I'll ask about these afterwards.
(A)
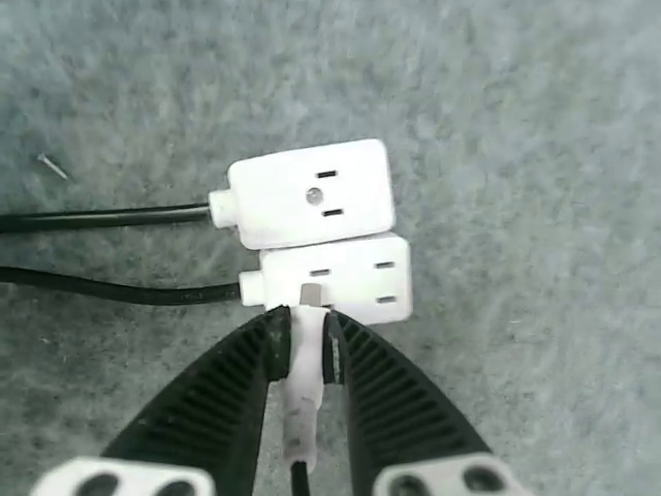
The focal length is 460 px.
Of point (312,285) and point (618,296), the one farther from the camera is point (618,296).
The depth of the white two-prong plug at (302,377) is 5.0in.
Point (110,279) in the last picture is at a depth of 6.0in.
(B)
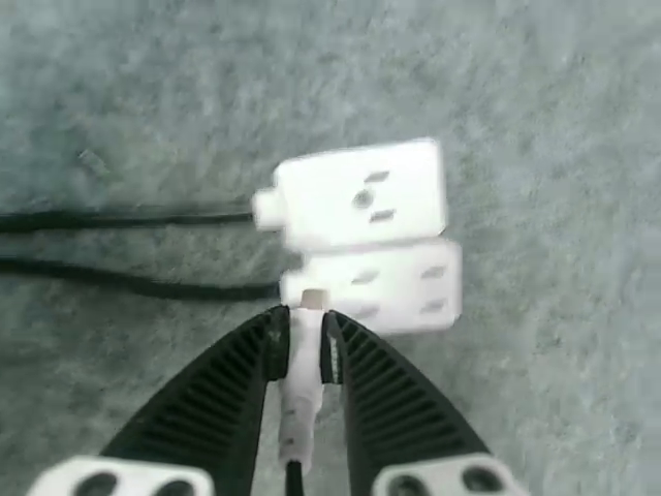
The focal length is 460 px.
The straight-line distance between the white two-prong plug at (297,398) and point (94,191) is 3.4in.
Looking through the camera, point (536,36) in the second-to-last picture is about 7.0in away.
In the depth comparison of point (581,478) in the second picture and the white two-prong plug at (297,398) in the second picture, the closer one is the white two-prong plug at (297,398) in the second picture.
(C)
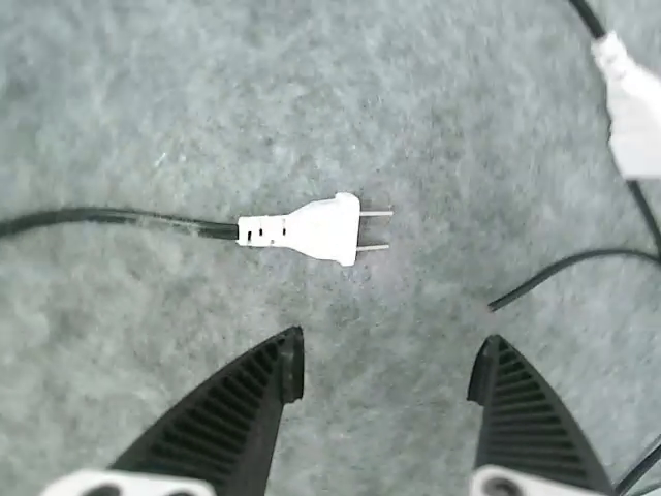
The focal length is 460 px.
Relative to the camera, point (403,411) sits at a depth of 7.9in.
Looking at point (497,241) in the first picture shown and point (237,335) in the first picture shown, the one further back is point (497,241) in the first picture shown.
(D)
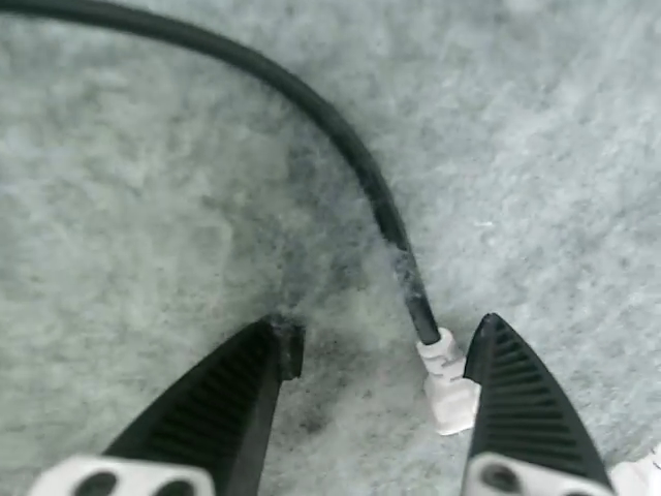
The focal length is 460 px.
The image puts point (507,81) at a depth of 3.7in.
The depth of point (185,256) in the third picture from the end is 6.0in.
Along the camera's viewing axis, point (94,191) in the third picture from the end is 5.6in out.
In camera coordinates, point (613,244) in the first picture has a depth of 8.1in.
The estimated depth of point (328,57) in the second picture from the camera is 5.8in.
